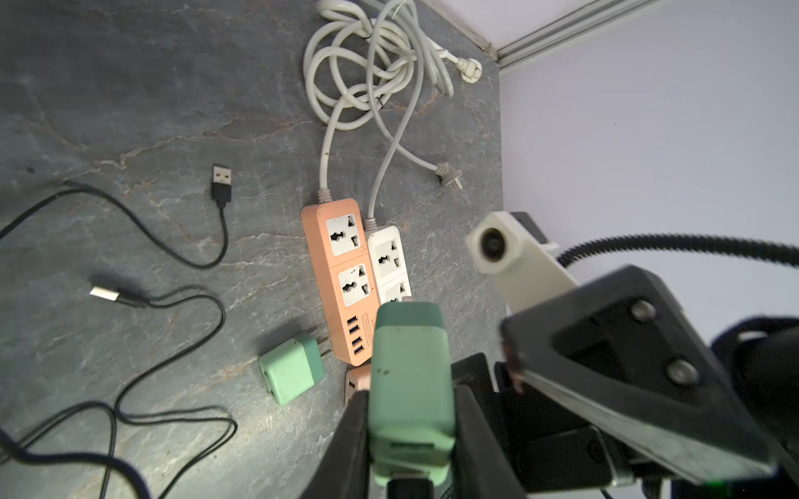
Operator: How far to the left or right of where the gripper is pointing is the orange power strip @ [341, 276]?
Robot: 60 millimetres left
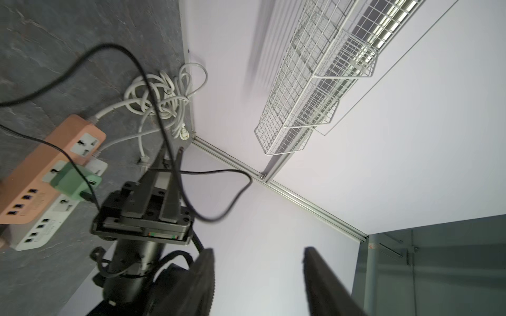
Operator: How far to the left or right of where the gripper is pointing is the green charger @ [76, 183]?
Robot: 267 millimetres left
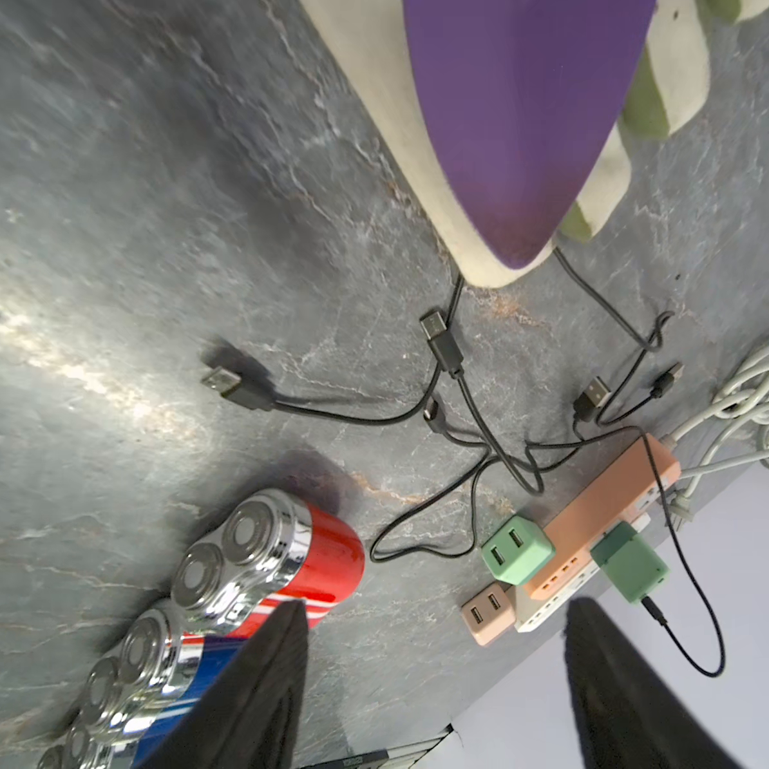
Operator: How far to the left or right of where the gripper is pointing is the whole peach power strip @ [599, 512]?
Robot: 140 millimetres right
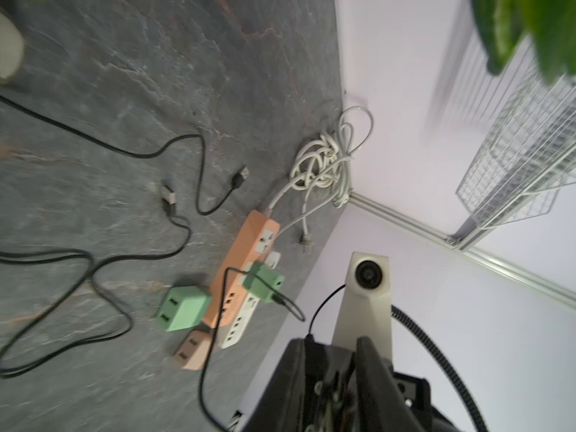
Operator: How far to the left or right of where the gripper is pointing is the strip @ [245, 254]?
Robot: 111 millimetres left
